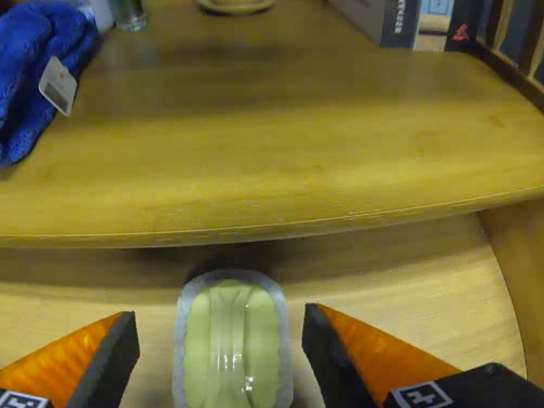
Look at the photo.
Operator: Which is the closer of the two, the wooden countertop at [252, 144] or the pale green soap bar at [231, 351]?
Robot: The wooden countertop sits closer.
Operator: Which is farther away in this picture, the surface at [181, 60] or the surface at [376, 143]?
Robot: The surface at [181, 60] is farther.
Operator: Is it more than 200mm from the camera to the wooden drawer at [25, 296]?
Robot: Yes
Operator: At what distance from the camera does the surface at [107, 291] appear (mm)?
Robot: Estimated at 258mm.
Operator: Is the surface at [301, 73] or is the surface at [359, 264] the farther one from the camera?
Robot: I think the surface at [359, 264].
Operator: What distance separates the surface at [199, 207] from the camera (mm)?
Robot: Close to 160mm.
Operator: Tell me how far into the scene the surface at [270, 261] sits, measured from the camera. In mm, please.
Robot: Close to 281mm.
